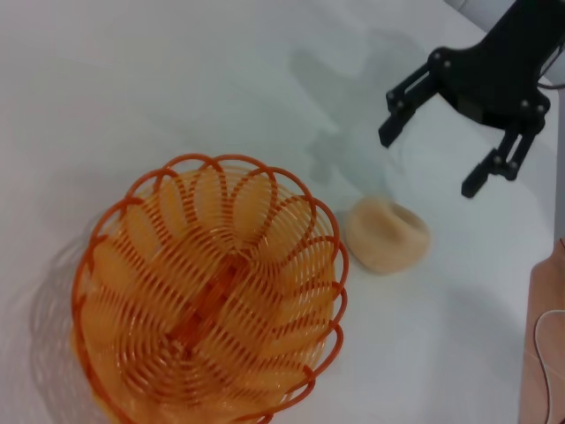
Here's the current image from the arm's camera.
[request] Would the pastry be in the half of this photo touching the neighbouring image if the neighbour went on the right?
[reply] yes
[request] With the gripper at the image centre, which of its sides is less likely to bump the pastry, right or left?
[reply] left
